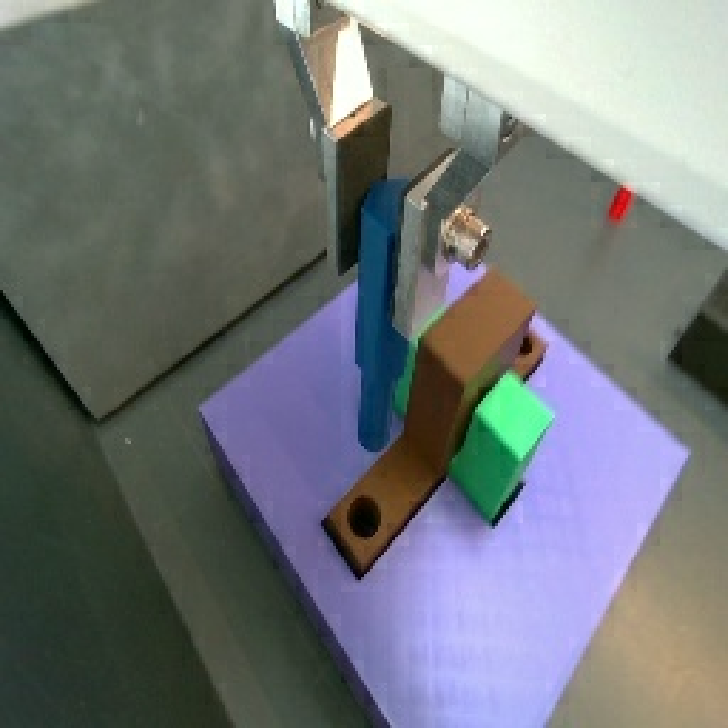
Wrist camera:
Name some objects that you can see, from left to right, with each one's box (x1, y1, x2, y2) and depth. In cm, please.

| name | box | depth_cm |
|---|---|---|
| purple box | [202, 287, 688, 728] | 23.4 |
| brown plastic block | [324, 270, 546, 577] | 22.3 |
| green block | [392, 307, 446, 418] | 28.2 |
| green block | [449, 373, 555, 523] | 22.7 |

